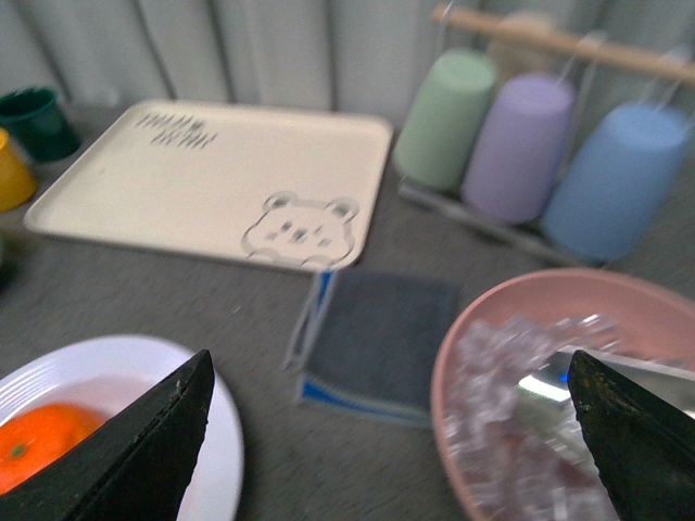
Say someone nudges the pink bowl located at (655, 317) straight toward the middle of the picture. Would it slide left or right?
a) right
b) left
b
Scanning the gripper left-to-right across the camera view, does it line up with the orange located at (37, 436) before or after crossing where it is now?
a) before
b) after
a
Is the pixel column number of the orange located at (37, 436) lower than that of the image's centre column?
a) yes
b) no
a
